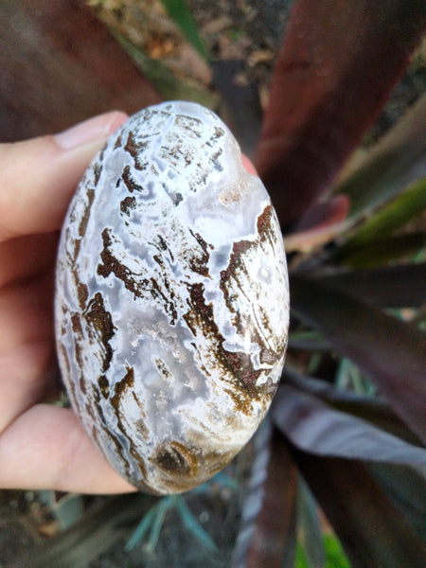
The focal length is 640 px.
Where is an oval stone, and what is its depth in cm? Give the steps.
Pixel: (171, 297)
Opposite edges: (166, 493), (174, 101)
Size in pixels = sqrt((174 - 166)^2 + (493 - 101)^2) = 392 px
True size: about 7.4 cm
Depth = focal length * true size / size in pixels = 640 * 7.4 / 392 = 12.1 cm
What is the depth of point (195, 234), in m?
0.12
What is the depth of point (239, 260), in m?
0.12
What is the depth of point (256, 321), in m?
0.12
